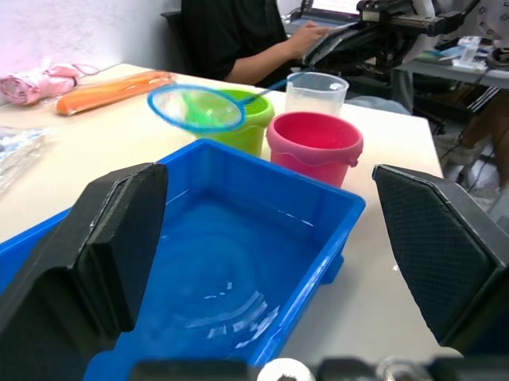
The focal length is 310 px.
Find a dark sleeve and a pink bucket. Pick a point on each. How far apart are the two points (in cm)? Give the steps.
Dark sleeve: pixel (212, 33), depth ~ 90.4 cm
Pink bucket: pixel (301, 136), depth ~ 40.7 cm
Offset in the image plane ~ 42.5 cm
Depth offset = 90.4 - 40.7 = 49.7 cm
Total distance = sqrt(offset in the image plane**2 + depth offset**2) = sqrt(42.5**2 + 49.7**2) = 65.4 cm
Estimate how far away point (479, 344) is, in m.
0.060
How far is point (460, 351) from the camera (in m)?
0.065
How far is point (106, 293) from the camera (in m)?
0.062
